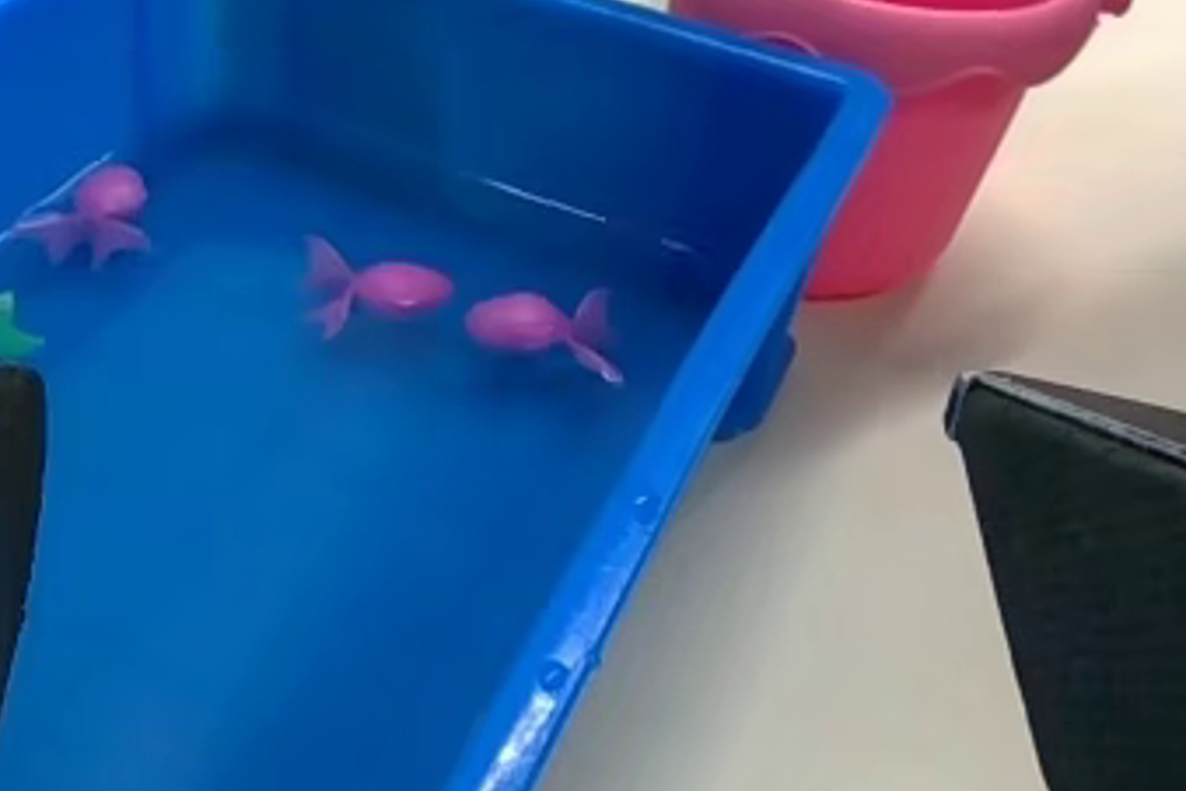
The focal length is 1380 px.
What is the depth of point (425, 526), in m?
0.29
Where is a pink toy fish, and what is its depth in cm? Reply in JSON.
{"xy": [393, 285], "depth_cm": 34.0}
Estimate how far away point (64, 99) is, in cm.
33.5
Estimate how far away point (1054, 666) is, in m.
0.09
